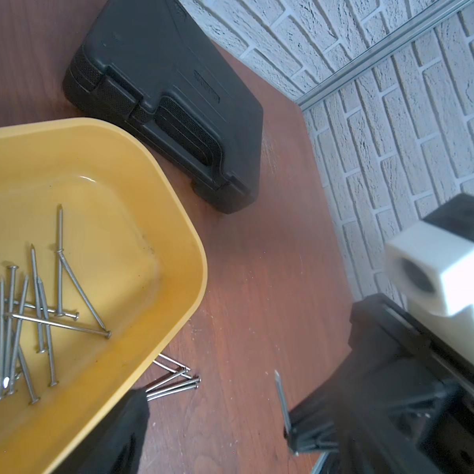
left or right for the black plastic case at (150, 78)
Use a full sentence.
Relative to my fingers, the black plastic case is on my left.
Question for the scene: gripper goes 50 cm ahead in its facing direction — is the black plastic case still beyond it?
Nope
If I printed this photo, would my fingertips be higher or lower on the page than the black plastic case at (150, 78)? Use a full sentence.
In the photo, the fingertips appear lower than the black plastic case at (150, 78).
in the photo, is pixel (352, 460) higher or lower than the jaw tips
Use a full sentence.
In the photo, pixel (352, 460) appears lower than the jaw tips.
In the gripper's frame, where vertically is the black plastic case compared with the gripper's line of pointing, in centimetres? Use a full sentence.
In the tool frame, the up-or-down offset from the tool line to the black plastic case is 10.7 cm up.
